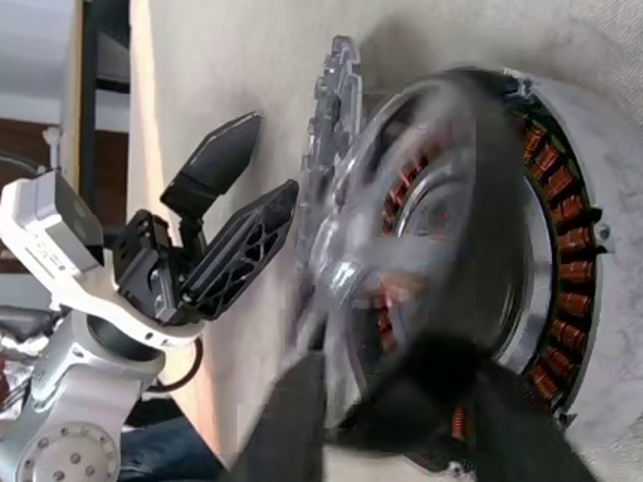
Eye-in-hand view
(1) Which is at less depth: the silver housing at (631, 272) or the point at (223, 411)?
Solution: silver housing at (631, 272)
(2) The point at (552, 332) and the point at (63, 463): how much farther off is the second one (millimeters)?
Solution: 186
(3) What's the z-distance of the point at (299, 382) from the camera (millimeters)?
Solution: 82
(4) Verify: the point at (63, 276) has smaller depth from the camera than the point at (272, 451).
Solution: no
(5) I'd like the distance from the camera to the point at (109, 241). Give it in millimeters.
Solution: 301
